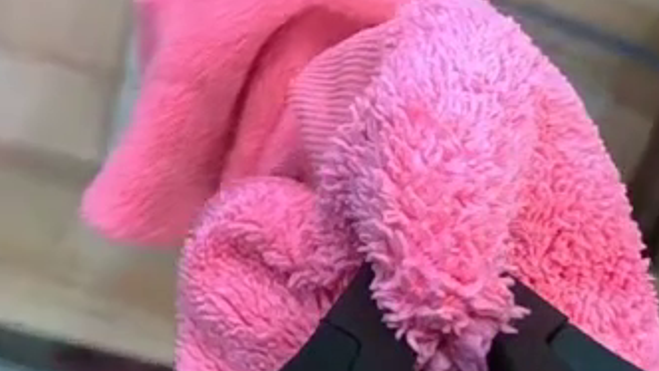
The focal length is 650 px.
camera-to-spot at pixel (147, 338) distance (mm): 326
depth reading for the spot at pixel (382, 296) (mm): 80
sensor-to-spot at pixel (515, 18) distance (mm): 262
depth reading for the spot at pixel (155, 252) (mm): 309
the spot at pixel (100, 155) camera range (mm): 293
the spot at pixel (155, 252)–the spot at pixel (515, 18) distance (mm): 194
